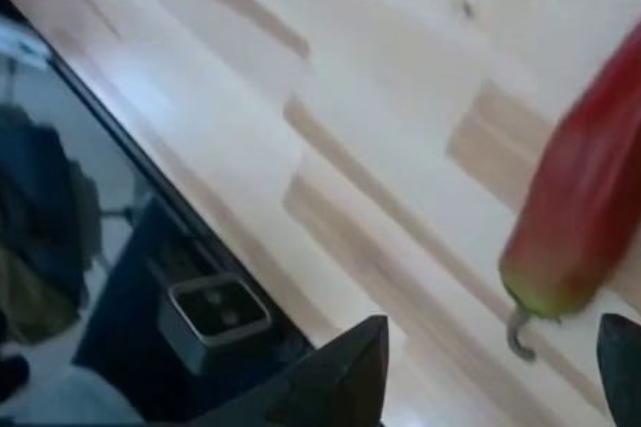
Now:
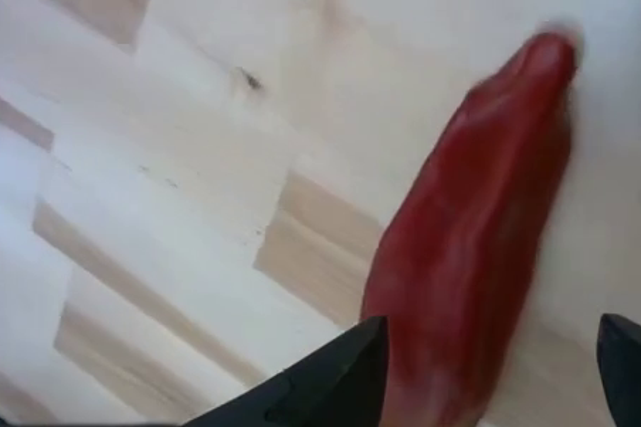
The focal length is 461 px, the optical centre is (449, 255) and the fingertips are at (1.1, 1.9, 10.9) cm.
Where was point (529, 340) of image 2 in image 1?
out of view
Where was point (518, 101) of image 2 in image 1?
out of view
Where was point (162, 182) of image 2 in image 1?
[384, 84]
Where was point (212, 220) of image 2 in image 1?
[417, 115]
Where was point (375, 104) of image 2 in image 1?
[563, 28]
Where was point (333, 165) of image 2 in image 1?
[521, 76]
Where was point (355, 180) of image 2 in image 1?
[536, 89]
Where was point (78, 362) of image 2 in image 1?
[297, 218]
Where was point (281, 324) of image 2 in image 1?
[463, 202]
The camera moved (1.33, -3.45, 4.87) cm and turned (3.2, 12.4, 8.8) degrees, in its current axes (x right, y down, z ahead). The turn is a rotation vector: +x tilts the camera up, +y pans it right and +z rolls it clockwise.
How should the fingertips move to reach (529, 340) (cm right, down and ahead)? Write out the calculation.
In image 1: out of view, so can't triangulate
Depth ≈ 13.3 cm
Right of the camera = (x − centre x) × depth ÷ focal length = (529 − 449) × 13.3 ÷ 461 = 2.3 cm
Down from the camera = (y − centre y) × depth ÷ focal length = (340 − 255) × 13.3 ÷ 461 = 2.5 cm
From the fingertips = (right, down, depth) − fingertips = (2.3, 2.5, 13.3) − (1.1, 1.9, 10.9) = (1.2, 0.6, 2.4) cm
Between the fingers? no
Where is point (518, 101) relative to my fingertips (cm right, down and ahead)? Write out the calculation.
In image 1: out of view, so can't triangulate
Depth ≈ 10.9 cm
Right of the camera = (x − centre x) × depth ÷ focal length = (518 − 449) × 10.9 ÷ 461 = 1.6 cm
Down from the camera = (y − centre y) × depth ÷ focal length = (101 − 255) × 10.9 ÷ 461 = -3.6 cm
From the fingertips = (right, down, depth) − fingertips = (1.6, -3.6, 10.9) − (1.1, 1.9, 10.9) = (0.5, -5.5, 0.0) cm
Between the fingers? no
